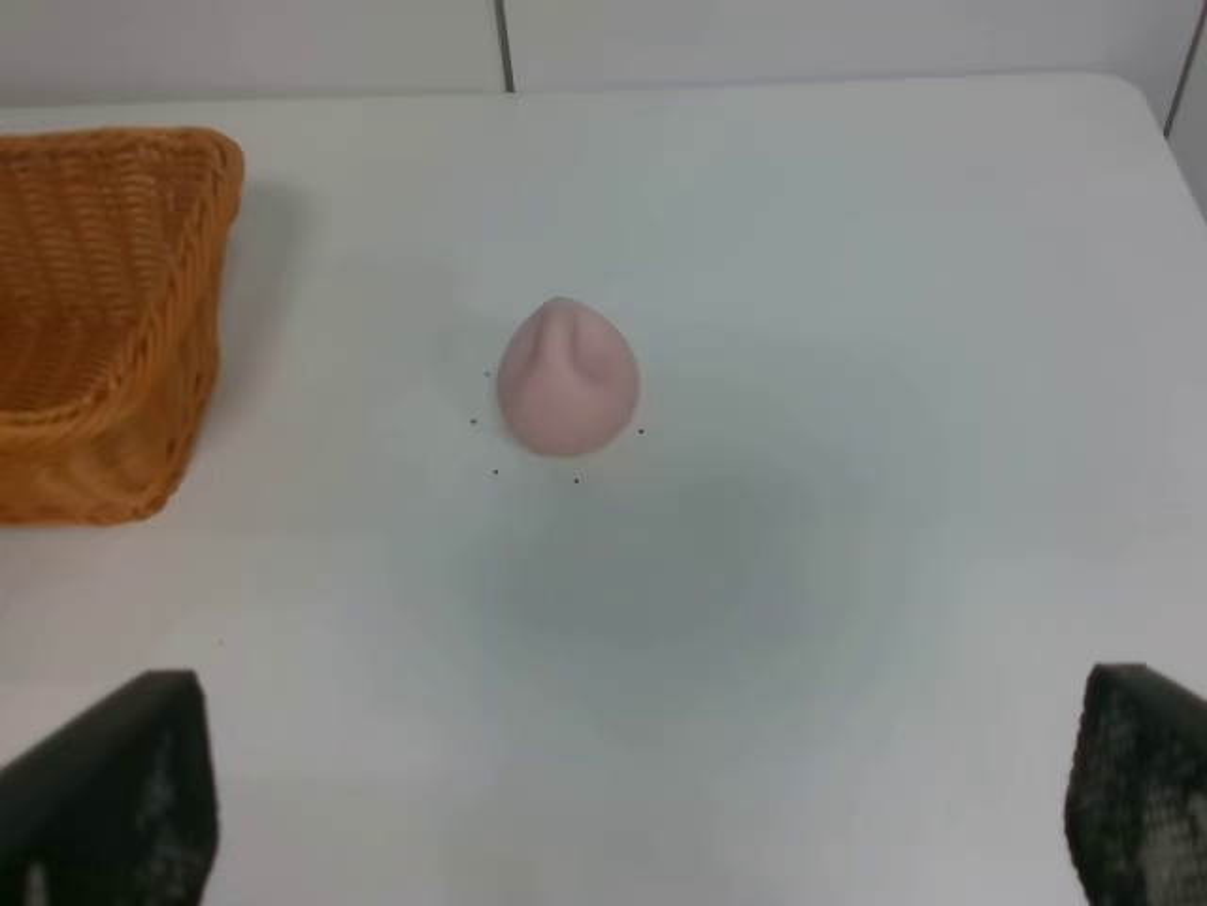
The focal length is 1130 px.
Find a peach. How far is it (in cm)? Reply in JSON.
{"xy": [568, 378], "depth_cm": 48.2}
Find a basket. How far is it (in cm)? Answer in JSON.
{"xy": [104, 310], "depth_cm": 57.3}
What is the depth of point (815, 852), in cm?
37.5
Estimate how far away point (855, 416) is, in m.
0.502
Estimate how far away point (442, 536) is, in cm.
47.6
